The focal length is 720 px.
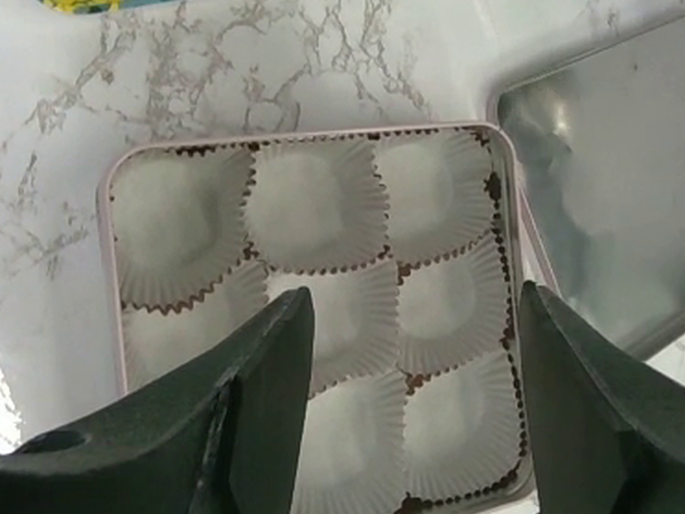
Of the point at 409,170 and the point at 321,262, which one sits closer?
the point at 321,262

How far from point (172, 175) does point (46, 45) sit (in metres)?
0.077

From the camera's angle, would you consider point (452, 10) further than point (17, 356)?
Yes

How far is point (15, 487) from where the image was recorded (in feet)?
0.149

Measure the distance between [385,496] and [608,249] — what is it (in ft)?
0.640

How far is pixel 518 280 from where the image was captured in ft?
1.125

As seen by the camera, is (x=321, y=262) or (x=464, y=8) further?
(x=464, y=8)

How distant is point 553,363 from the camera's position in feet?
0.363

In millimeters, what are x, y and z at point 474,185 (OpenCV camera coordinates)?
(66, -36, 354)

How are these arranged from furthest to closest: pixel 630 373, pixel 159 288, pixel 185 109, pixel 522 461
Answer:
pixel 522 461
pixel 185 109
pixel 159 288
pixel 630 373

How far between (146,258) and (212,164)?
0.050 metres

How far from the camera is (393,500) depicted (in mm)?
345

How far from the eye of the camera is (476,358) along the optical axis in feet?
1.158

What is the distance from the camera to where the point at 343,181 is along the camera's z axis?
1.135ft

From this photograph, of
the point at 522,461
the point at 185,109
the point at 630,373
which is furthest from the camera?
the point at 522,461

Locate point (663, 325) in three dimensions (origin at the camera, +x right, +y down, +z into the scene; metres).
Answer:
(0.201, 0.043, 0.436)

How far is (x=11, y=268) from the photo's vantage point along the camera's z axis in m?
0.318

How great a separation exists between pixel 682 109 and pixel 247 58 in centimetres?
27.7

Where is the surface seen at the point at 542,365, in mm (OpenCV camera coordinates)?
(34, 19, 122)

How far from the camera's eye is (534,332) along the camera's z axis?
12.8cm

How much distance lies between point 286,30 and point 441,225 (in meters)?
0.124

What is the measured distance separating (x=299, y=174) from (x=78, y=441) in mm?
280

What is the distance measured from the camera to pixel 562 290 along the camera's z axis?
1.343ft
